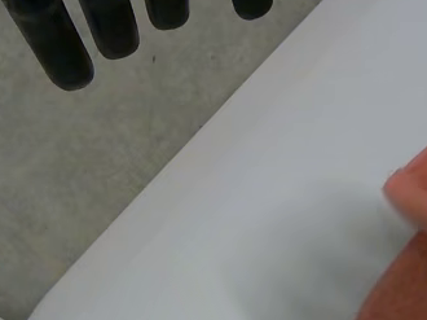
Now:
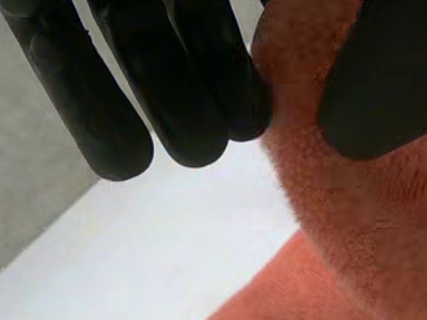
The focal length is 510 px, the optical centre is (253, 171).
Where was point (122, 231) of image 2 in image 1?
[339, 66]
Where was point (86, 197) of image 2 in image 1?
[277, 51]
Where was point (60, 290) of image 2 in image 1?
[270, 138]
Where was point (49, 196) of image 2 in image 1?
[238, 52]
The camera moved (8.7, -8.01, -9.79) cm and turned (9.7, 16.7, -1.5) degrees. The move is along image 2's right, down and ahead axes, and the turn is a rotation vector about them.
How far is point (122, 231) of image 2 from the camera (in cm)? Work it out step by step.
In image 1: (339, 66)
Lens distortion: small
Without the rotation = (339, 66) rotated by (-9.7, -16.7, 1.5) degrees = (190, 155)
Parallax in y = 155 − 231 = -76 px
Pixels from centre = 155 − 171 = -16 px
Depth = (focal length × move down − pixels from centre × move ahead) / parallax = (510 × (-8.01) − (-16) × (-9.79)) / (-76) = (-4085.1 − 156.64) / (-76) = -4241.74 / (-76) = 55.8 cm
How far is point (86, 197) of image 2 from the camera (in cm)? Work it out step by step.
In image 1: (277, 51)
Lens distortion: small
Without the rotation = (277, 51) rotated by (-9.7, -16.7, 1.5) degrees = (129, 137)
Parallax in y = 137 − 197 = -60 px
Pixels from centre = 137 − 171 = -34 px
Depth = (focal length × move down − pixels from centre × move ahead) / parallax = (510 × (-8.01) − (-34) × (-9.79)) / (-60) = (-4085.1 − 332.86) / (-60) = -4417.96 / (-60) = 73.6 cm
